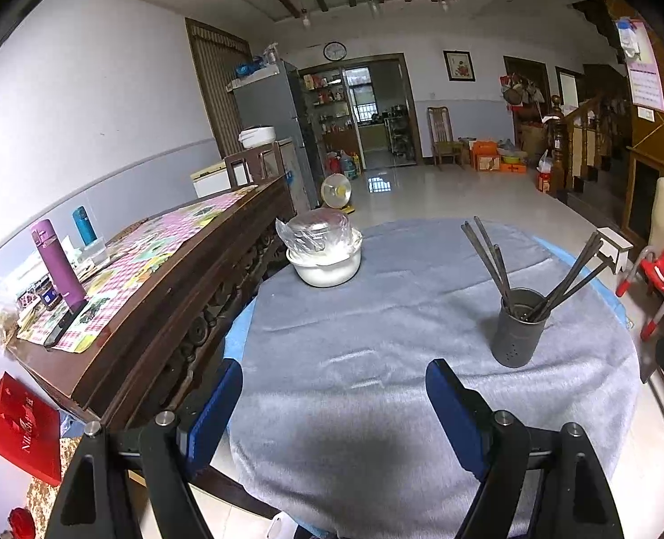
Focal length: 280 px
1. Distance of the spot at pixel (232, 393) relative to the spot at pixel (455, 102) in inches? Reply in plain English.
The distance is about 200.4 inches.
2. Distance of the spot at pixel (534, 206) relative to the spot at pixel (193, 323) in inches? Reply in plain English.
The distance is about 123.0 inches.
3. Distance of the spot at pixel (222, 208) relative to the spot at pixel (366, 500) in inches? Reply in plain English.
The distance is about 30.3 inches.
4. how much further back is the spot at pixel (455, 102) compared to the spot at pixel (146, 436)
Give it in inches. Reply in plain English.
It's 143.6 inches deeper.
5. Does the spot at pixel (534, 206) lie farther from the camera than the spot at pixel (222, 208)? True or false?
True
